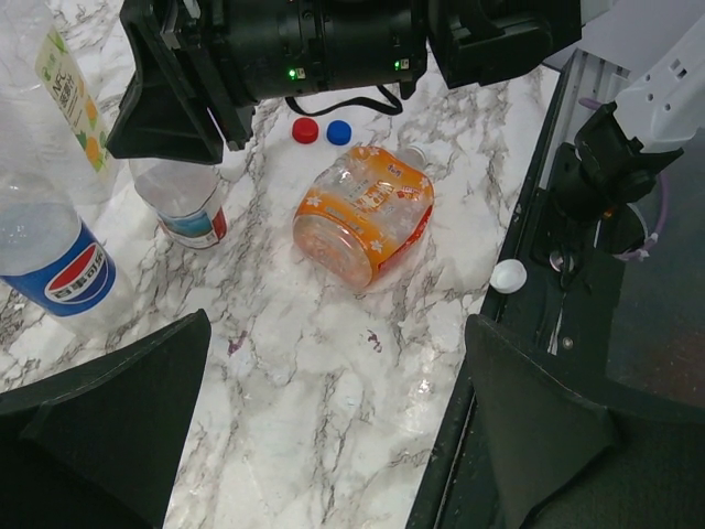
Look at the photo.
If the arm must stay on the far side of the tall bottle at (52, 131) from the blue cap at (338, 132), which side of the tall bottle at (52, 131) should it be on, left or right?
A) right
B) left
B
In a horizontally flipped copy of this image, which side of the blue cap at (338, 132) would the tall bottle at (52, 131) be on, left or right?
A) left
B) right
B
